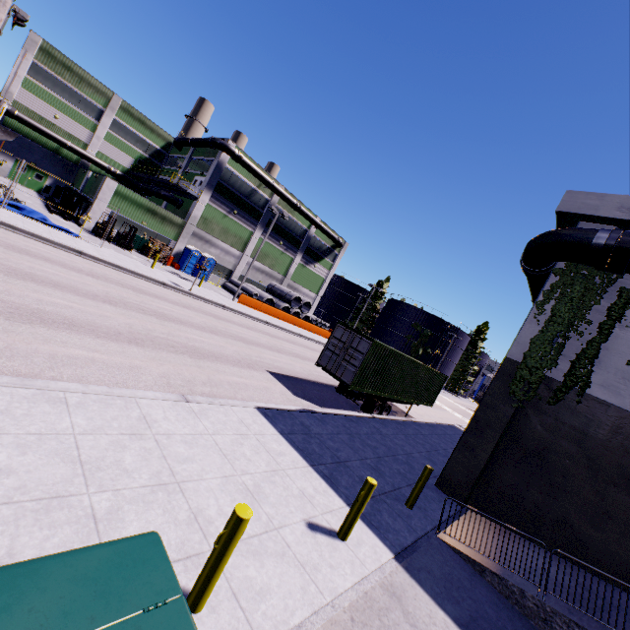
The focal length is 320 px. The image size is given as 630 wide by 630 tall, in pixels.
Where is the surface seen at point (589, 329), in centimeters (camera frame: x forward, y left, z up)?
(972, -846, -44)

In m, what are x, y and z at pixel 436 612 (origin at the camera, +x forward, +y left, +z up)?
(5.21, -2.01, -4.93)

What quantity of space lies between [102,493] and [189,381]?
5.36m

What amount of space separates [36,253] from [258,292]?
25712mm

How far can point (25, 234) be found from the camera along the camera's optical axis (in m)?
16.0

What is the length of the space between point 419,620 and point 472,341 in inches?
2978

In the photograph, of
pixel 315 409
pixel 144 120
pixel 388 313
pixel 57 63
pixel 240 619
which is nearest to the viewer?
pixel 240 619

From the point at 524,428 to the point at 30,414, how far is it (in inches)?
485

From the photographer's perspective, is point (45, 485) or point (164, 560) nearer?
point (164, 560)

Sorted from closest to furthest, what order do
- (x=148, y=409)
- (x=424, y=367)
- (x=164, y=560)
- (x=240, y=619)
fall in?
(x=164, y=560) → (x=240, y=619) → (x=148, y=409) → (x=424, y=367)

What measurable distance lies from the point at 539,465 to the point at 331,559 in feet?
25.8

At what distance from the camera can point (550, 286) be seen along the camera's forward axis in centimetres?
1018

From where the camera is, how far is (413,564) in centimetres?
612

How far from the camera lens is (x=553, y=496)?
9125 mm

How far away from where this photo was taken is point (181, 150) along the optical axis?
42188 millimetres

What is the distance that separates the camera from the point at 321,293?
52.7 meters

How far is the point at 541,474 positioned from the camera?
9414 mm

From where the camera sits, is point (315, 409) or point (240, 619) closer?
point (240, 619)

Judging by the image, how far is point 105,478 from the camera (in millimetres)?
4445

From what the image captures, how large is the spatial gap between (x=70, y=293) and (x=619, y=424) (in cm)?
1798

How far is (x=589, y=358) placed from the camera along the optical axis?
31.0 feet

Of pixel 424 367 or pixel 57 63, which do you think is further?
pixel 57 63

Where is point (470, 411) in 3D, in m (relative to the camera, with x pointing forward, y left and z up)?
(49.69, -24.46, -15.29)
